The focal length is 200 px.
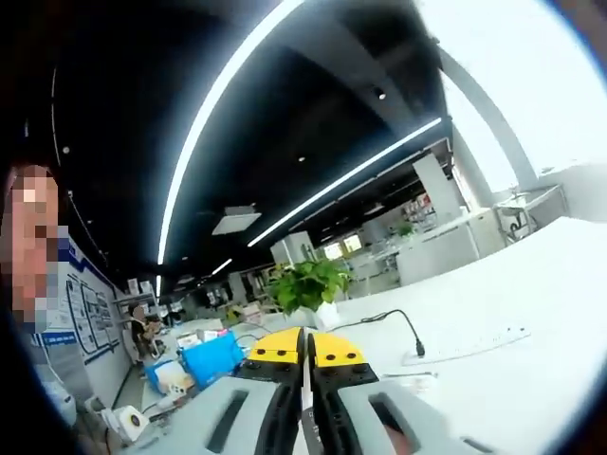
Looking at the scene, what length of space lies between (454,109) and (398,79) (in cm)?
135.5

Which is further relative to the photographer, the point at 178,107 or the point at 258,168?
the point at 258,168

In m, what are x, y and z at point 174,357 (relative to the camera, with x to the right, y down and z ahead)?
(-0.721, 0.632, 0.684)

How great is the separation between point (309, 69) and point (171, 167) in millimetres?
2133

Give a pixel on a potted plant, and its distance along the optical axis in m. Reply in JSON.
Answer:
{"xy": [308, 289], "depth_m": 0.796}

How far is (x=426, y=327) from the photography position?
440 mm

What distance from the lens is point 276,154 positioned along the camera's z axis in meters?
2.879

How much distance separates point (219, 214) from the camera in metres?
3.789

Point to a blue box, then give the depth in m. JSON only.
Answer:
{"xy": [211, 358], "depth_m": 0.532}

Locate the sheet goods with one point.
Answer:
(304, 431)

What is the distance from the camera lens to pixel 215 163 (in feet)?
8.188

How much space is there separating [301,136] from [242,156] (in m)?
0.899

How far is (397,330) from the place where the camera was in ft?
1.670

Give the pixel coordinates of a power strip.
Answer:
(475, 343)

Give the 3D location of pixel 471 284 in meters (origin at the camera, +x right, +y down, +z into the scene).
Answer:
(0.521, 0.171, 0.507)

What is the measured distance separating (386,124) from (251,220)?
131.79 inches

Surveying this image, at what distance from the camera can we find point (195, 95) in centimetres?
138.8

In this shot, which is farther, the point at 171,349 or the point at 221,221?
the point at 221,221

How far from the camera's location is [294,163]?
127.04 inches

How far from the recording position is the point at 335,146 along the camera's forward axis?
3.130 meters

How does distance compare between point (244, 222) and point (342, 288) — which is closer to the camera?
point (342, 288)
